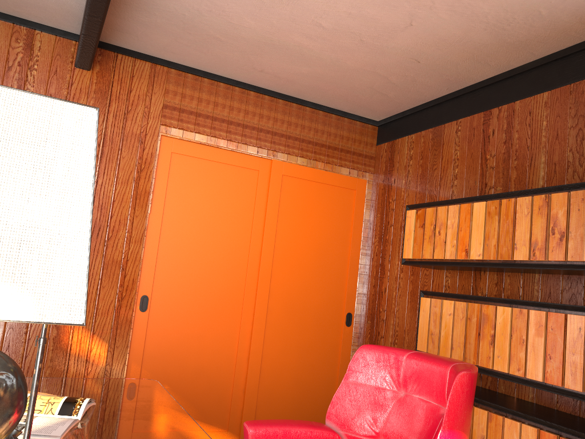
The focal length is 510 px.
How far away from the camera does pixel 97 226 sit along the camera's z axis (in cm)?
323

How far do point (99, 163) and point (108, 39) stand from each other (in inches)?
31.4

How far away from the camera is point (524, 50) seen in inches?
111

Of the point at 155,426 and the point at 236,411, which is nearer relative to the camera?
the point at 155,426

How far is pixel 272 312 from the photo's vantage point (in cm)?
377

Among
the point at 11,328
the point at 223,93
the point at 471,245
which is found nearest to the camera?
the point at 471,245

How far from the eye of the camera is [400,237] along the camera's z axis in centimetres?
380

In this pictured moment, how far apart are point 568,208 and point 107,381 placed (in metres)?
2.22

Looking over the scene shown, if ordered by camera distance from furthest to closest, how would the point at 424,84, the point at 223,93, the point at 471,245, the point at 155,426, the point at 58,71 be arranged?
1. the point at 223,93
2. the point at 424,84
3. the point at 58,71
4. the point at 471,245
5. the point at 155,426

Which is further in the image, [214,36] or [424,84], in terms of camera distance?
[424,84]

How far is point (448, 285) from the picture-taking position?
129 inches

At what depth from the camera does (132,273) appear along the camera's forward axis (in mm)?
3310

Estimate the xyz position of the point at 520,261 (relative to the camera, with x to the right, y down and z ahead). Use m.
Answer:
(1.12, 0.21, 2.48)

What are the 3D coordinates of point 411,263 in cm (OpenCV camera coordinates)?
(75, 27, 319)

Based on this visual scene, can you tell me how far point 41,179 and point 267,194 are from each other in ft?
10.6

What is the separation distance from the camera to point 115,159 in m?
3.31

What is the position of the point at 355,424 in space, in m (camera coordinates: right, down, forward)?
(0.24, 0.78, 1.93)

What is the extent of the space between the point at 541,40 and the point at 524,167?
683mm

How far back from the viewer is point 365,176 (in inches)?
166

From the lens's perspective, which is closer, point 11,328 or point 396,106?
point 11,328

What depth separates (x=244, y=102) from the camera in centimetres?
374

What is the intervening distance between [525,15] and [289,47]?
4.29ft

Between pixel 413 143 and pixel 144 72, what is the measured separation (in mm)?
2002
